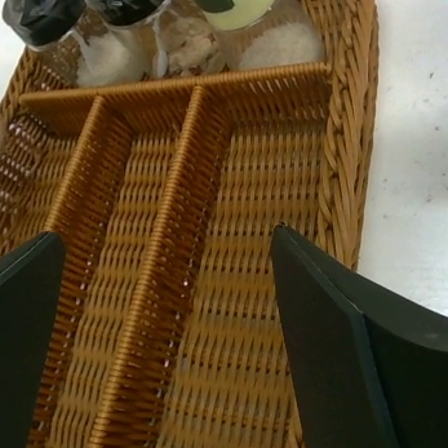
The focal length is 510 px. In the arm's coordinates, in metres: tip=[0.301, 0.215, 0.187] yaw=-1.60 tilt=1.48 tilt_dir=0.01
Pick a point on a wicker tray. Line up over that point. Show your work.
Wicker tray: at (185, 266)
Where the gripper would land: (320, 363)
Error right in the picture ≈ -0.067 m
Error up in the picture ≈ 0.061 m
Picture right, in the arm's axes = (cos(yaw), sin(yaw)) = (cos(-1.60), sin(-1.60)) = (-0.029, -1.000)
Picture up, in the arm's axes = (-sin(yaw), cos(yaw)) = (1.000, -0.029)
Move = error right · picture right + error up · picture up = -0.067 · (-0.029, -1.000) + 0.061 · (1.000, -0.029) = (0.063, 0.065) m
Goal = tip + move = (0.301, 0.215) + (0.063, 0.065) = (0.364, 0.280) m
Distance to move = √(0.063² + 0.065²) = 0.091 m
Lined up before moving (within 0.02 m)? 0.091 ≥ 0.02, so no
